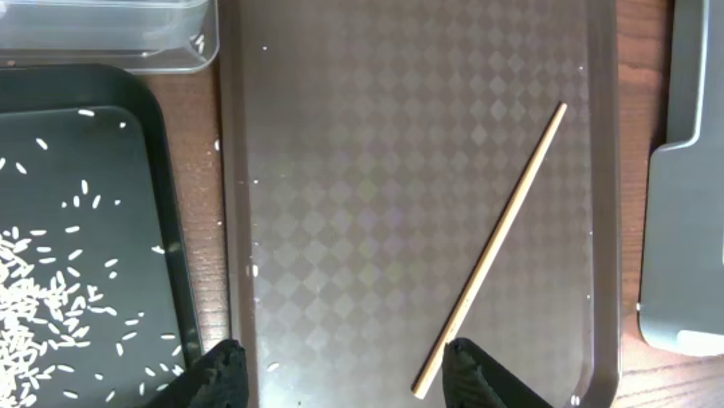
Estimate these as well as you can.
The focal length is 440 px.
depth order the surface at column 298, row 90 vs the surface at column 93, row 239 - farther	the surface at column 298, row 90
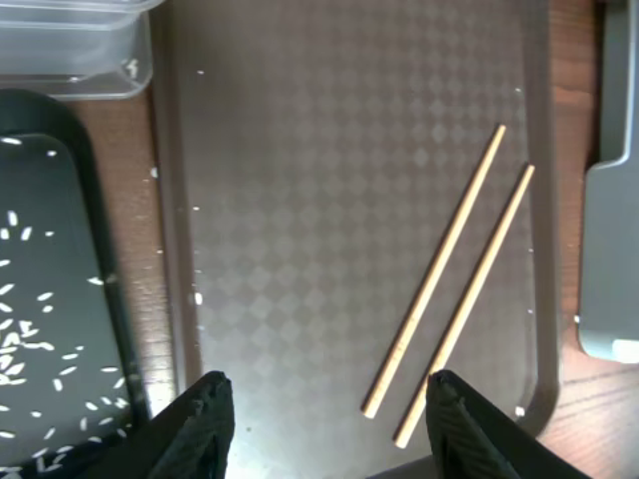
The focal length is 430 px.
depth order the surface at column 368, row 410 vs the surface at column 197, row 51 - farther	the surface at column 368, row 410
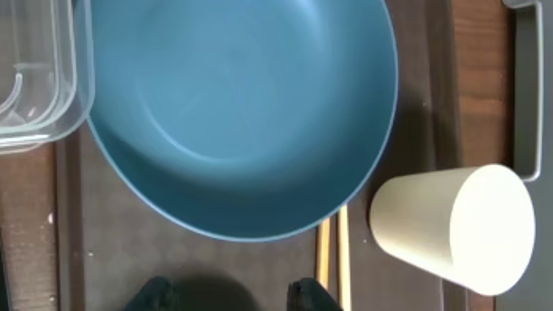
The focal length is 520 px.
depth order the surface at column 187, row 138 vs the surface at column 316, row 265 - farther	the surface at column 316, row 265
